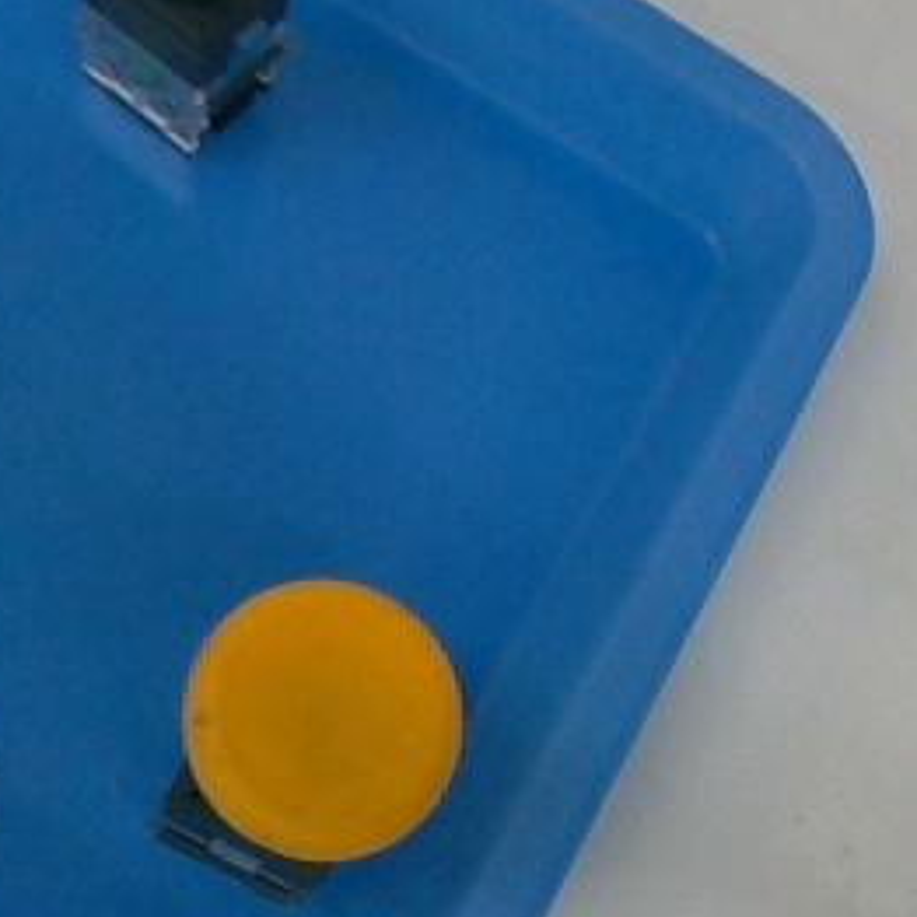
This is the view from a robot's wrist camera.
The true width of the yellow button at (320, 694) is 1.4 inches.
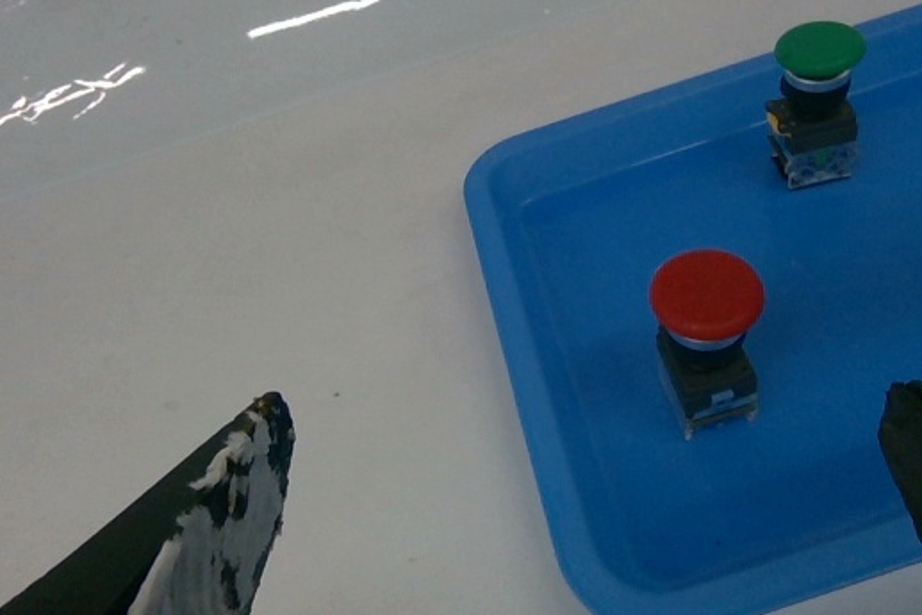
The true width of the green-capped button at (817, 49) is 1.5 inches.
